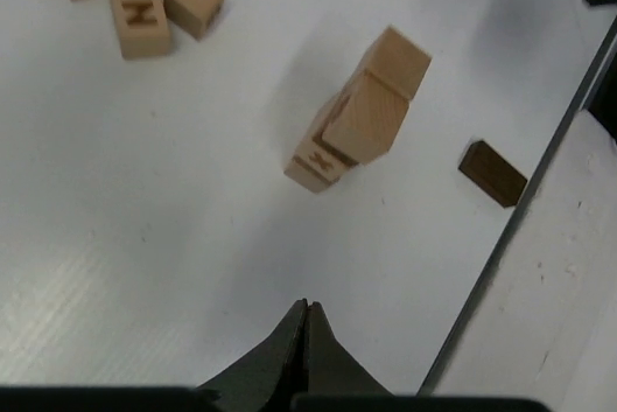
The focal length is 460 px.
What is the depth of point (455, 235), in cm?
38.5
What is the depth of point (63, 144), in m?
0.285
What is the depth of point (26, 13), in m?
0.281
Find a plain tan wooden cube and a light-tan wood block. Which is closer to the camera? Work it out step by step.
Plain tan wooden cube: pixel (362, 130), depth ≈ 22.7 cm
Light-tan wood block: pixel (141, 22), depth ≈ 27.9 cm
Depths: 22.7 < 27.9
Closer to the camera: plain tan wooden cube
